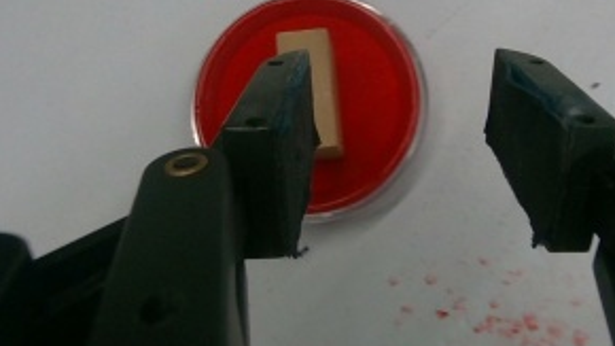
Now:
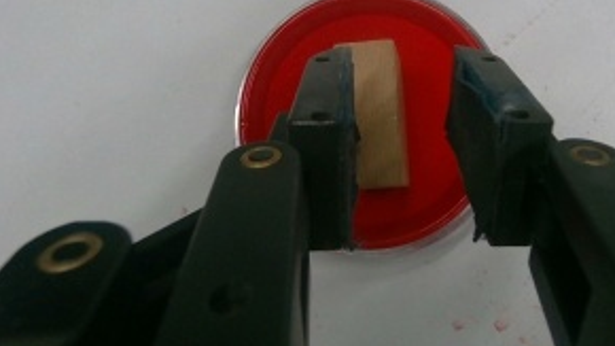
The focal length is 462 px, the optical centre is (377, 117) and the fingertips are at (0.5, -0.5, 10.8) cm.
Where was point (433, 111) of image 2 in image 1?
[363, 92]
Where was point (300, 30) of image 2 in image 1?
[248, 28]
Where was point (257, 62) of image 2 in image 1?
[211, 57]
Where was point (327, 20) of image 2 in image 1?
[272, 19]
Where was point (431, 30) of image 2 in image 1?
[360, 25]
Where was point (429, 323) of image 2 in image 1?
[368, 281]
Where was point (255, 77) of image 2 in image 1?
[209, 70]
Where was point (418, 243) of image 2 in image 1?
[354, 203]
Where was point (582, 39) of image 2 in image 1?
[492, 31]
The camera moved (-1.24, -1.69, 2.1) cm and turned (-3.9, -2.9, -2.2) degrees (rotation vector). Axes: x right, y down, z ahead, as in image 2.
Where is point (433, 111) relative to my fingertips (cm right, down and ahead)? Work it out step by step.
In image 1: (363, 92)
Lens distortion: small
Corrected for the turn = (363, 92) rotated by (3.9, 2.9, 2.2) degrees = (388, 60)
Shift in y = 60 − 111 = -51 px
Pixels from centre = 60 − 117 = -57 px
Depth = (focal length × move down − pixels from centre × move ahead) / shift = (462 × (-1.69) − (-57) × 2.1) / (-51) = (-780.78 − (-119.7)) / (-51) = -661.08 / (-51) = 13.0 cm
Right of the camera = (x − centre x) × depth / focal length = (433 − 377) × 13.0 / 462 = 1.6 cm
Down from the camera = (y − centre y) × depth / focal length = (111 − 117) × 13.0 / 462 = -0.2 cm
Offset = (right, down, depth) − fingertips = (1.6, -0.2, 13.0) − (0.5, -0.5, 10.8) = (1.1, 0.3, 2.2) cm
If I closed now, would that point be between the fingertips? no
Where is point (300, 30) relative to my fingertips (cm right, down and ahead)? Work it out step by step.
In image 1: (248, 28)
Lens distortion: small
Corrected for the turn = (248, 28) rotated by (3.9, 2.9, 2.2) degrees = (275, -8)
Shift in y = -8 − 30 = -38 px
Pixels from centre = -8 − 117 = -125 px
Depth = (focal length × move down − pixels from centre × move ahead) / shift = (462 × (-1.69) − (-125) × 2.1) / (-38) = (-780.78 − (-262.5)) / (-38) = -518.28 / (-38) = 13.6 cm
Right of the camera = (x − centre x) × depth / focal length = (300 − 377) × 13.6 / 462 = -2.3 cm
Down from the camera = (y − centre y) × depth / focal length = (30 − 117) × 13.6 / 462 = -2.6 cm
Offset = (right, down, depth) − fingertips = (-2.3, -2.6, 13.6) − (0.5, -0.5, 10.8) = (-2.8, -2.1, 2.8) cm
If I closed now, would that point be between the fingertips? no
